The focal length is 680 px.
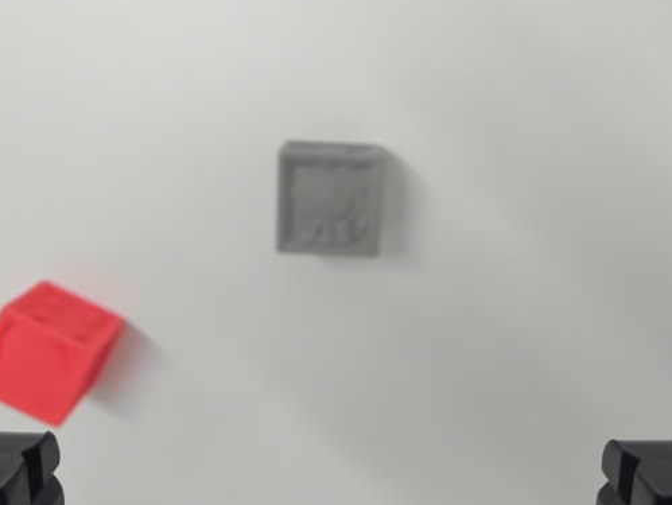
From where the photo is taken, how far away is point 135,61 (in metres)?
0.387

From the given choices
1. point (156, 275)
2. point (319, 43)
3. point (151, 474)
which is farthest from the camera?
point (151, 474)

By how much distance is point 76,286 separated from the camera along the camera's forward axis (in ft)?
1.376

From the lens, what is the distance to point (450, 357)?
1.404ft

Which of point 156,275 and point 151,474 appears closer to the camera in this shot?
point 156,275

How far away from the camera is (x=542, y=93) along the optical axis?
390 mm

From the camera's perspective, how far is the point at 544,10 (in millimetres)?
379

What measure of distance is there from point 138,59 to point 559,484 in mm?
373

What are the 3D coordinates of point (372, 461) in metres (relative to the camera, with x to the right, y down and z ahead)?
(0.024, 0.138, 0.446)

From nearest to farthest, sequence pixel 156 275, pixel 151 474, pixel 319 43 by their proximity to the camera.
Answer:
pixel 319 43
pixel 156 275
pixel 151 474

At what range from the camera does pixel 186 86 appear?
390mm

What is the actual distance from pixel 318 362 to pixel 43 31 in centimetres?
24.7

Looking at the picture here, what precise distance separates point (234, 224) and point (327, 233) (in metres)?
0.077

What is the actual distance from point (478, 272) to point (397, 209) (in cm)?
6.4

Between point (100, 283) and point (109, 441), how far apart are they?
0.107 meters

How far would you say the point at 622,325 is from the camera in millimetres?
422

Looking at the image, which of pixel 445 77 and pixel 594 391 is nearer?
pixel 445 77

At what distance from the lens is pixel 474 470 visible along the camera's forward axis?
1.467 feet

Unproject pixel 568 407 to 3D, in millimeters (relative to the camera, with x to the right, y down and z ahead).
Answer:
(150, 100, 435)

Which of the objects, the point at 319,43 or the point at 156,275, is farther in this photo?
the point at 156,275

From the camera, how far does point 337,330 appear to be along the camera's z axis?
1.393ft

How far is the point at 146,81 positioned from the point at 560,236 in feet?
0.844

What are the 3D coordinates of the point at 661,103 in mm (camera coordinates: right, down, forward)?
(185, -85, 391)
